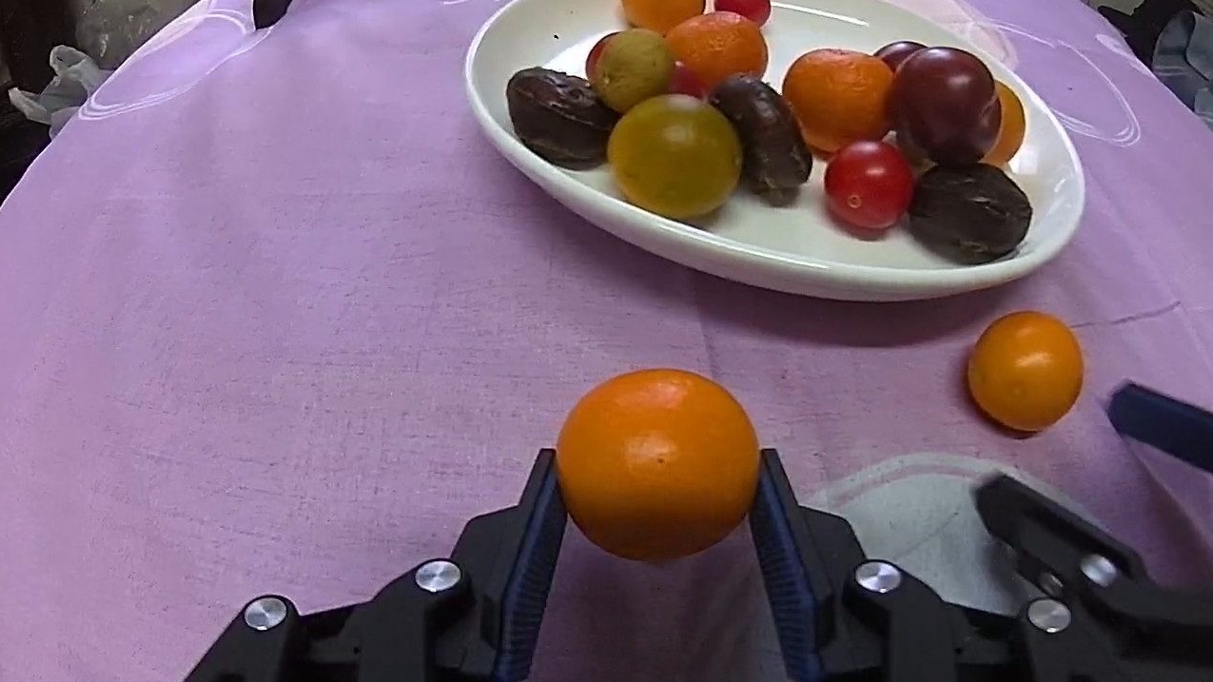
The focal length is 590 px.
Sliding the camera sideways to centre the cloth located at (x=270, y=325), which way should it move, left or right?
left
A graduated filter darkens the photo progressively toward its bottom edge. Which of the red tomato located at (x=867, y=184) or the orange located at (x=655, y=450) gets darkened more?
the orange
